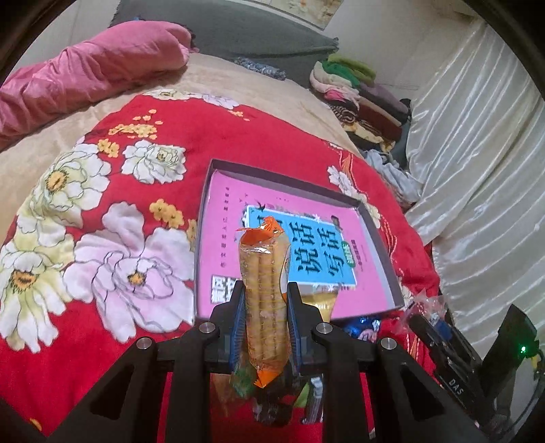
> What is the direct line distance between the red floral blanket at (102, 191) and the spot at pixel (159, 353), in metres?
0.230
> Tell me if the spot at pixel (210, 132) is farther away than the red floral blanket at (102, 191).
Yes
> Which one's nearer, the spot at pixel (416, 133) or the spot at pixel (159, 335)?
spot at pixel (159, 335)
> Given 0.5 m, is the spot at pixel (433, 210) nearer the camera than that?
No
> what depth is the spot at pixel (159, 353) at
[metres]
0.064
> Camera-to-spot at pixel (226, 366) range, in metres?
0.062
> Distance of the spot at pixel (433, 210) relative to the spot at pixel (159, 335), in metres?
1.682
